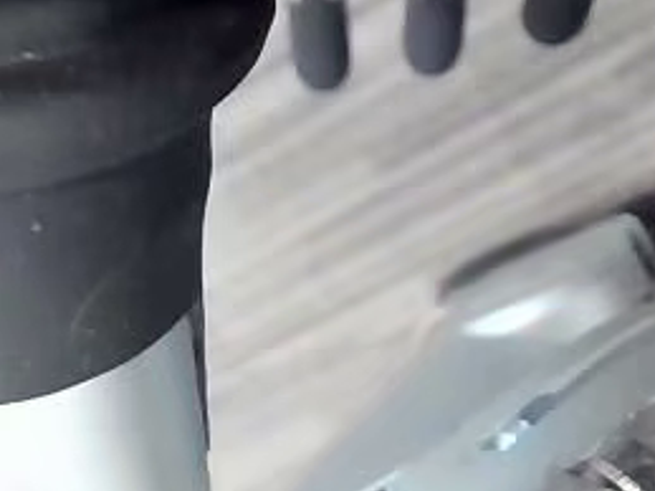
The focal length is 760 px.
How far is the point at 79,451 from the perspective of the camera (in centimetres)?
7.6

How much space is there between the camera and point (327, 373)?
2.104 ft

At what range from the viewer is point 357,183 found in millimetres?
618

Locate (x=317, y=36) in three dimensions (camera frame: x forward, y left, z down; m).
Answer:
(0.173, 0.002, -0.048)

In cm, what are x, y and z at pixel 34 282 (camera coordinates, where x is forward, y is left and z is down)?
(6.5, 2.3, 0.3)

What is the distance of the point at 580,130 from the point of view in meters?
0.550

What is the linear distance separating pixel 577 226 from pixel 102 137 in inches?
21.28

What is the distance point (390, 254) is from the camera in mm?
613

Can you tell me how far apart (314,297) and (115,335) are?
1.866 feet

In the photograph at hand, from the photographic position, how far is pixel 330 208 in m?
0.629

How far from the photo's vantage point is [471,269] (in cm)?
59.0

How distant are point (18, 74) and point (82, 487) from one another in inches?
1.63

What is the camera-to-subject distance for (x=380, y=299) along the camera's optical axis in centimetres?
61.9

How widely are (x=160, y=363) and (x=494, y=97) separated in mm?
529

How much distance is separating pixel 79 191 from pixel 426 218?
548 millimetres

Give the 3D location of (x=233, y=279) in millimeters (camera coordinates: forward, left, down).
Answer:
(665, 77, 27)

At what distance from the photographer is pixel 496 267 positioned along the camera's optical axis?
583mm
